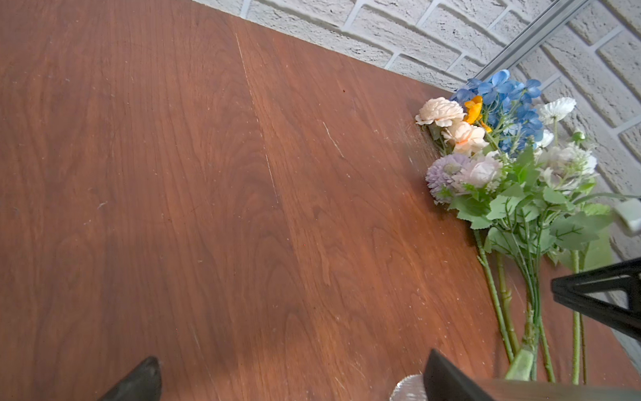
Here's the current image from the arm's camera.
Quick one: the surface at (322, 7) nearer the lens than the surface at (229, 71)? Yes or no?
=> no
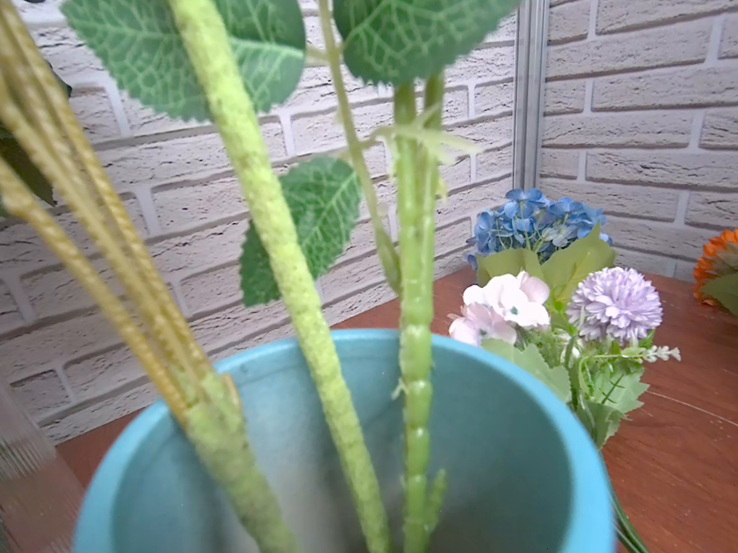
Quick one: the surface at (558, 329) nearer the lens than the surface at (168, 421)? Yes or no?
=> no
